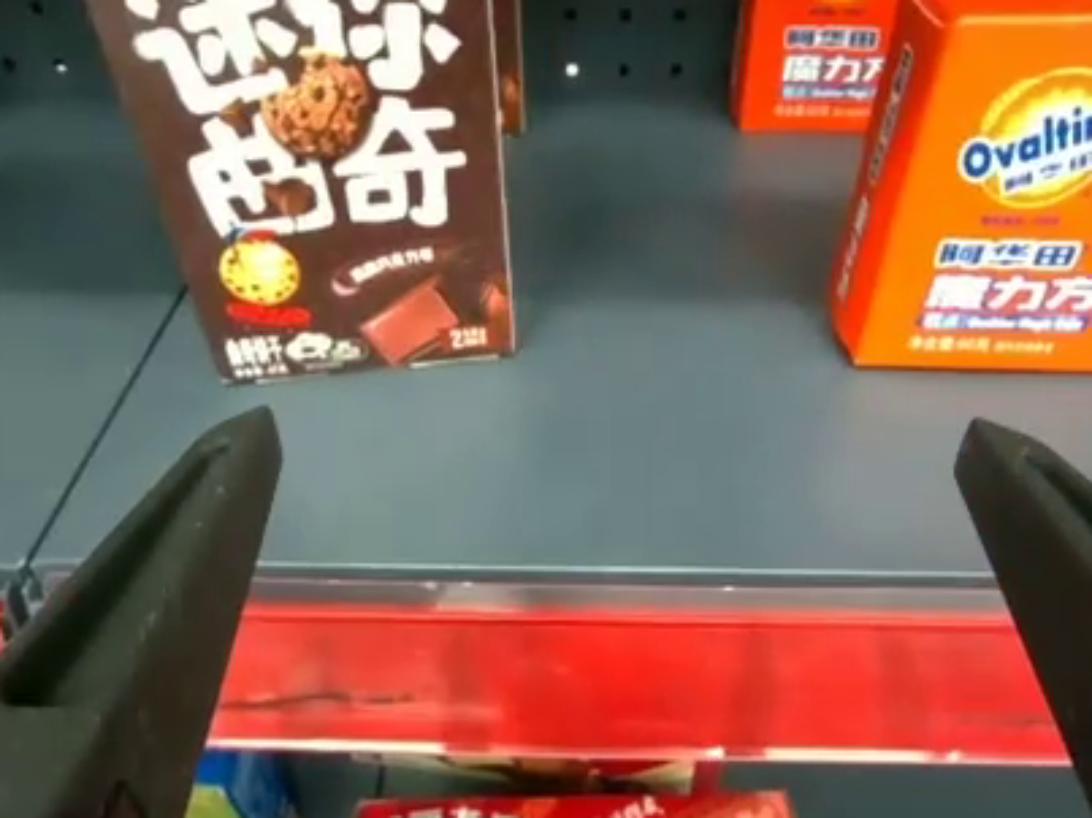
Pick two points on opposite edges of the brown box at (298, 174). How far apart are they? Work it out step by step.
Actual size ~ 8.8 cm
Endpoints: (152, 182), (503, 164)
Apparent size = sqrt((503 - 152)**2 + (182 - 164)**2) = 351 px
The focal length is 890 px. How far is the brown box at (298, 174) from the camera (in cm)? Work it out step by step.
Depth = focal length * actual size / apparent size = 890 * 8.8 / 351 = 22.3 cm
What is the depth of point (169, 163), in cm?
21.9
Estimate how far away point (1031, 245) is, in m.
0.246
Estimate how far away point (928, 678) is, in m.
0.216
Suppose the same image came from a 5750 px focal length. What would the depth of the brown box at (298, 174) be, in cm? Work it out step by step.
Depth = focal length * actual size / apparent size = 5750 * 8.8 / 351 = 144.2 cm
